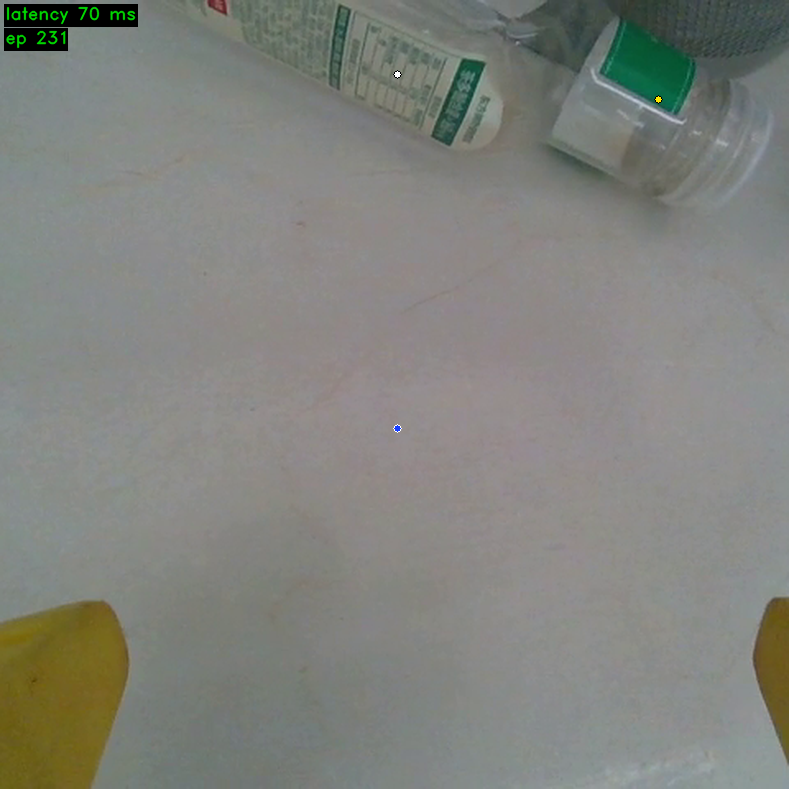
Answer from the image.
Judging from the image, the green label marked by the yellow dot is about 1.1 inches long.
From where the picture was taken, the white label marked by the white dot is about 7.4 inches away.
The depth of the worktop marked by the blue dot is 7.8 inches.
